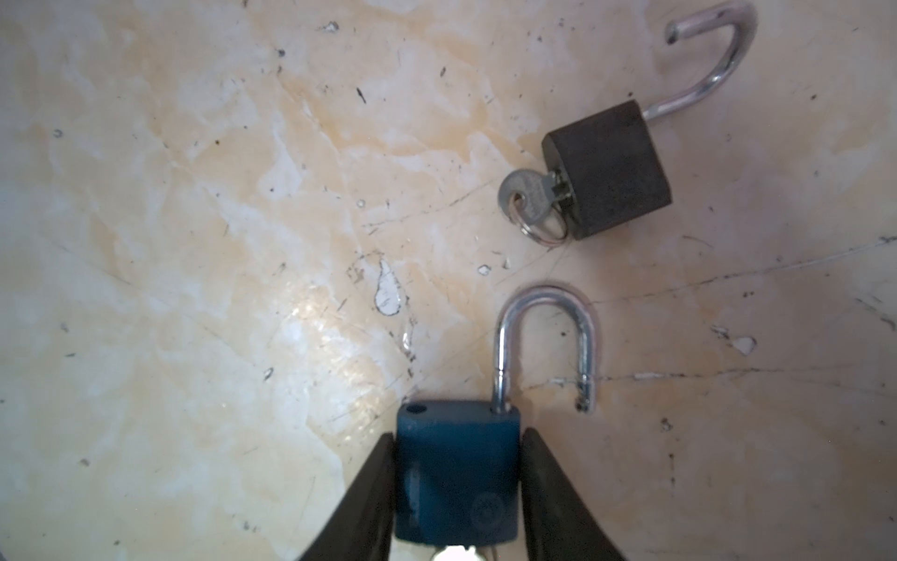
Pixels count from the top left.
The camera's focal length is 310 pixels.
For a viewer looking at a mirror reflection of this photo, which item sits on the right-hand side, the black padlock seen at 605,183 or the blue padlock seen at 456,439?
(A) the blue padlock
(B) the black padlock

(A)

Would the black padlock seen at 605,183 be right of centre in a horizontally flipped copy of this image?
(A) yes
(B) no

(B)

